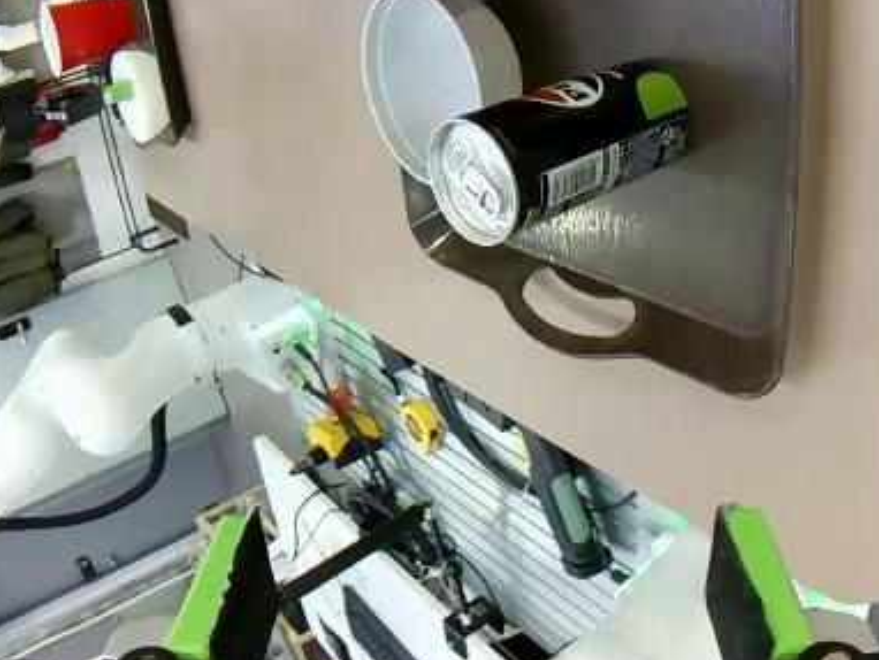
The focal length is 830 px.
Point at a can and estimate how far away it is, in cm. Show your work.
Position in the image: (525, 159)
Edges: (533, 91), (586, 201)
Span in the image = sqrt((586 - 533)**2 + (201 - 91)**2) = 122 px
Real span ~ 4.9 cm
Depth = focal length * real span / span in the image = 830 * 4.9 / 122 = 33.3 cm
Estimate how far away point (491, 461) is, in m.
0.940
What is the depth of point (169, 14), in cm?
86.2
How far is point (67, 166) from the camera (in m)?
4.012
